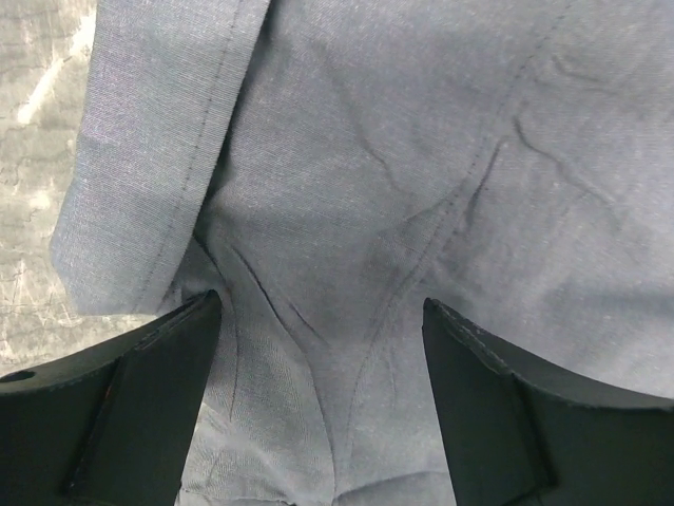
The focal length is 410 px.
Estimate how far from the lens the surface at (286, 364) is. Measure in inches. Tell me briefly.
7 inches from the camera.
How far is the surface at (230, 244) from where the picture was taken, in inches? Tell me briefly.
Maybe 6 inches.
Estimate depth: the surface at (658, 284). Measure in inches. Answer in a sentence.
Its depth is about 7 inches.
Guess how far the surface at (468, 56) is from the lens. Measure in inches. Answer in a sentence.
It's roughly 5 inches from the lens.
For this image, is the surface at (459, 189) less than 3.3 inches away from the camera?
no
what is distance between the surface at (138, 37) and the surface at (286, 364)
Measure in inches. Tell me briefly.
Looks like 5 inches.
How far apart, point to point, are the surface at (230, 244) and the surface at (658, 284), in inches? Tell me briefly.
Approximately 7 inches.
